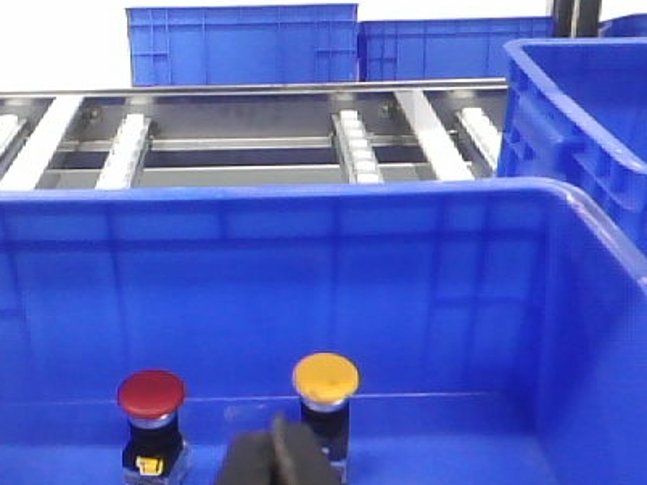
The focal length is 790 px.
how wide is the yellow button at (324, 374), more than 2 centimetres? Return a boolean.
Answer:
True
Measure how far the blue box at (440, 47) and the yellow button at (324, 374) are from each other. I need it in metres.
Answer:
About 1.348 metres.
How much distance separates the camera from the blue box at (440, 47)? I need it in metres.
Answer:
Maybe 1.645 metres.
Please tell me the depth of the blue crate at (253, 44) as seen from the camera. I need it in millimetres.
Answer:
Roughly 1367 millimetres.
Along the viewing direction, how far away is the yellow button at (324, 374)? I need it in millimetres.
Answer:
It's roughly 448 millimetres from the lens.
